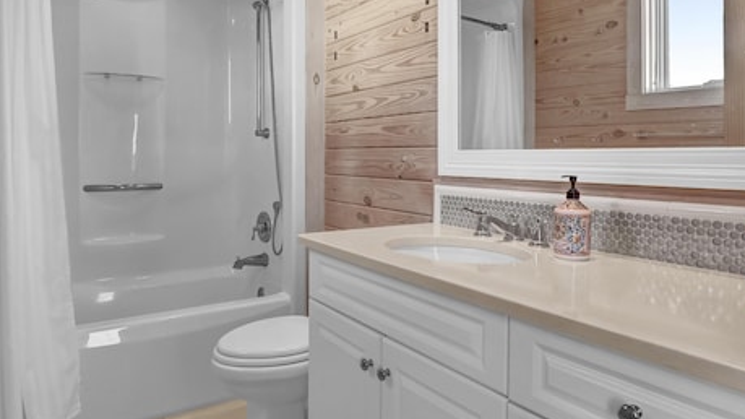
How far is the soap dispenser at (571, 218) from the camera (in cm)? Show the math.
Opposite edges: (572, 175), (570, 260)
True size ≈ 20.1 cm
Apparent size = √((572 − 570)² + (260 − 175)²) = 85 px
Focal length ≈ 490 px
Distance from the camera = focal length × true size / apparent size = 490 × 20.1 / 85 = 115.9 cm
